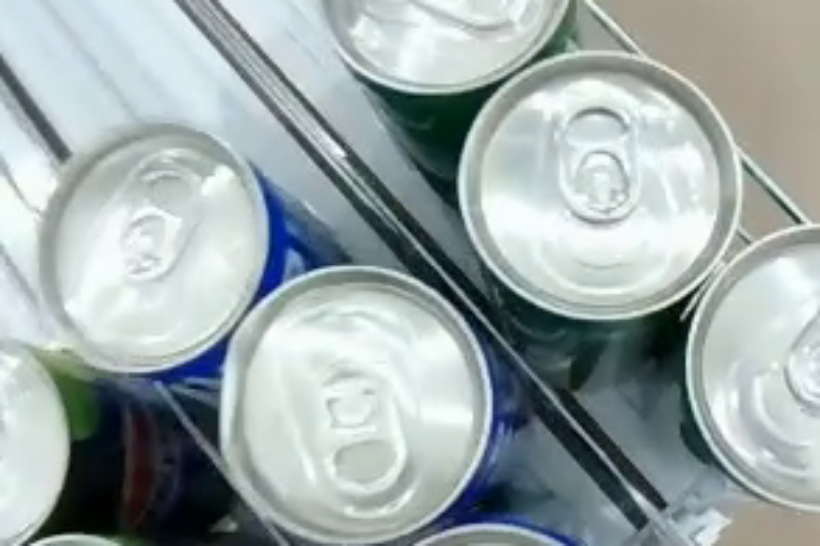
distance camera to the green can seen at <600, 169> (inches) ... 7
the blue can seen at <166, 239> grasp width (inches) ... 2
